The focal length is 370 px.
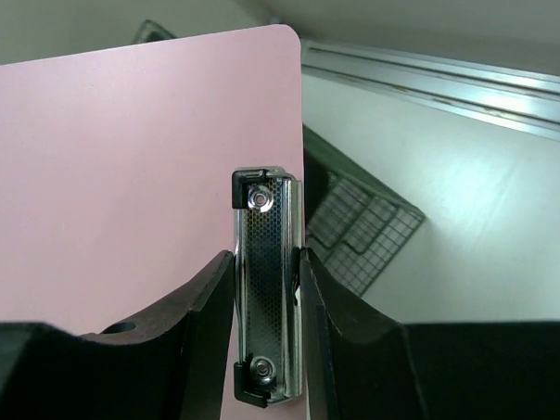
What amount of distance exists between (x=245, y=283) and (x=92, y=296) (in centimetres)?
8.8

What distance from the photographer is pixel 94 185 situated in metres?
0.173

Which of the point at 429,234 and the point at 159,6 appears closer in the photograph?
the point at 429,234

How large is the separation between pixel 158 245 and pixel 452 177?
351mm

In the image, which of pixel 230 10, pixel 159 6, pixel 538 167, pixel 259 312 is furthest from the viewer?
pixel 230 10

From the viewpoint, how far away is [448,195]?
0.408 meters

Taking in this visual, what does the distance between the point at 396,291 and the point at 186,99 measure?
1.133ft

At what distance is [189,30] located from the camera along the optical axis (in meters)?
0.512

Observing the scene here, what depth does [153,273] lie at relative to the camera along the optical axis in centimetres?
16.7

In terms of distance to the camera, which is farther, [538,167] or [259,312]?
[538,167]

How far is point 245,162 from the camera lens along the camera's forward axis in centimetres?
15.2

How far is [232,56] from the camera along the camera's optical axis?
15.4 cm

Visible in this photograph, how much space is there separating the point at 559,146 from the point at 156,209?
1.264 feet

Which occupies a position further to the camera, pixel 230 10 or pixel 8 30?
pixel 230 10

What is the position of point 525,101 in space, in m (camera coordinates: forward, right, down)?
(0.381, 0.258, -0.114)

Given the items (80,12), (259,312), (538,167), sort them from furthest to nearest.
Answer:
(80,12) → (538,167) → (259,312)

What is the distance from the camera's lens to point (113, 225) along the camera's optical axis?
0.172 m

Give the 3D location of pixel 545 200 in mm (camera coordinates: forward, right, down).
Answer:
(352, 259, -9)

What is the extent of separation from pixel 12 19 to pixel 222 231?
400 mm

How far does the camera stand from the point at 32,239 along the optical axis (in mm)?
184

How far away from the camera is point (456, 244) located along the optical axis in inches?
15.47

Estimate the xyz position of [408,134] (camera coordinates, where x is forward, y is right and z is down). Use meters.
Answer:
(0.448, 0.158, -0.092)

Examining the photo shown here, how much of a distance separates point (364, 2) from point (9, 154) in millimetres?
389
